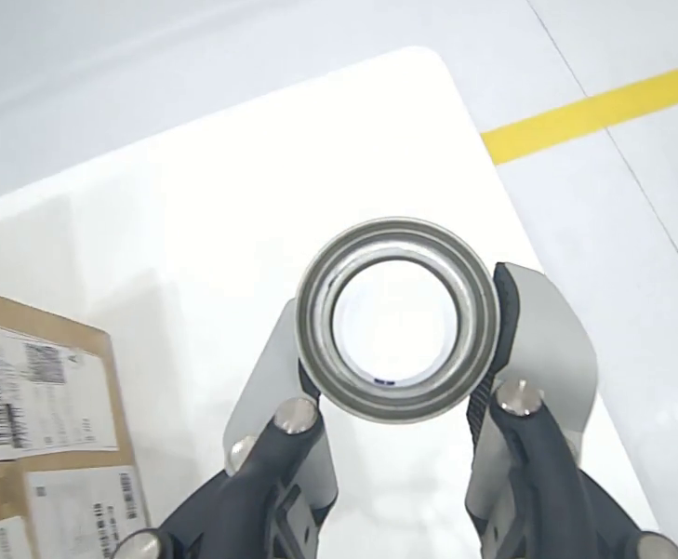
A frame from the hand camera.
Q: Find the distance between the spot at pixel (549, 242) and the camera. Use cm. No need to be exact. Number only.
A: 92
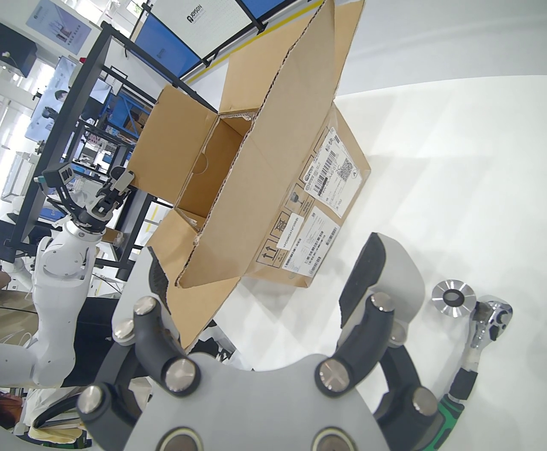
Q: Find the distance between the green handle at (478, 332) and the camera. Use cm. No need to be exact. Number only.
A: 20
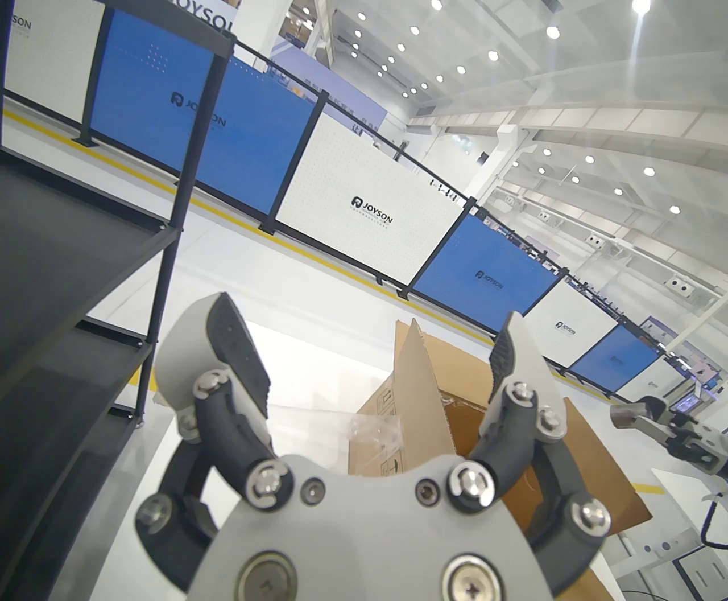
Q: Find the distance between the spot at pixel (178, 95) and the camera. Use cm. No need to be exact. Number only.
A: 185
